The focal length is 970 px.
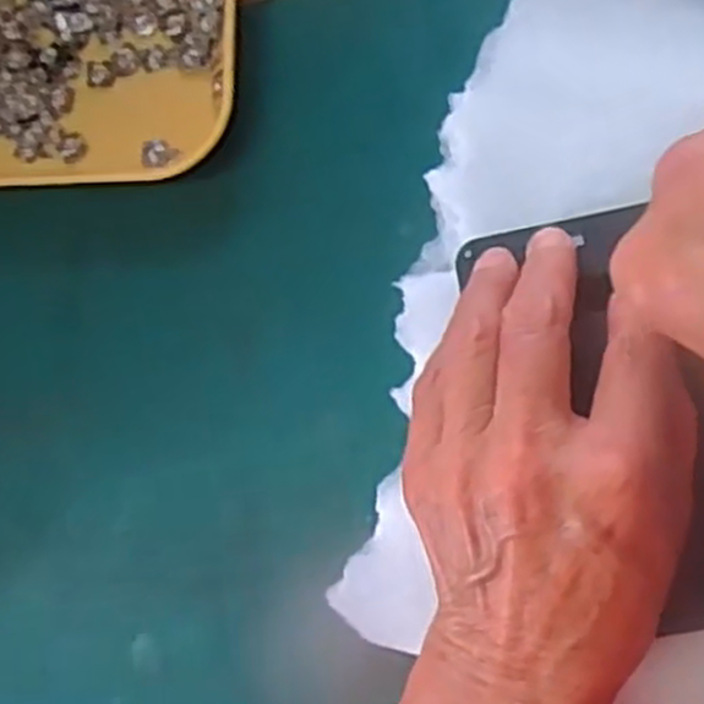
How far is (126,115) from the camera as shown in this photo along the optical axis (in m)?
0.37

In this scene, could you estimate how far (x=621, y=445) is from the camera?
24.2 centimetres

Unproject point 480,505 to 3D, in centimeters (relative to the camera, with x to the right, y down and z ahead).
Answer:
(3.5, 4.1, 25.4)

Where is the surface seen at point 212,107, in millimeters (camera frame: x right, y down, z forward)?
(-46, -85, 357)

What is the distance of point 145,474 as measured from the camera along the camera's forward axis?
0.36 meters

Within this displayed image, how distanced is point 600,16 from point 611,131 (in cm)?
3.8

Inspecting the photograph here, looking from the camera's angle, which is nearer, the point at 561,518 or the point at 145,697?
the point at 561,518

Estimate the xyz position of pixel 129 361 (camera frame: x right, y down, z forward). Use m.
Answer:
(-0.077, 0.004, 0.364)

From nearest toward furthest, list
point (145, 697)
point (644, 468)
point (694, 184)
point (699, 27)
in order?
point (694, 184) < point (644, 468) < point (699, 27) < point (145, 697)

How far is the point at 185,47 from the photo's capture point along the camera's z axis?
14.45 inches

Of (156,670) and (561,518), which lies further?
(156,670)

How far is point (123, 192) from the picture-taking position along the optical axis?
1.210 feet

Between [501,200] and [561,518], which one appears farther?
[501,200]

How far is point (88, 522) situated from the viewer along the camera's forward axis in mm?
361

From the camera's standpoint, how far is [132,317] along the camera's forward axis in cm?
36.6

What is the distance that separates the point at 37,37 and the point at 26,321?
10.4 centimetres

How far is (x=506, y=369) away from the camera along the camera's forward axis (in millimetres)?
259

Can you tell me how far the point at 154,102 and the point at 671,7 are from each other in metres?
0.18

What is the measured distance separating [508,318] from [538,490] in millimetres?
50

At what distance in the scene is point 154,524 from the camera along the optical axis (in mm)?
355

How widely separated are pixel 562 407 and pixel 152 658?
180mm

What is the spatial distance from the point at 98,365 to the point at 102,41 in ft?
0.39

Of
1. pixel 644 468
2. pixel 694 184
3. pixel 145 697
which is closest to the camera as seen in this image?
pixel 694 184
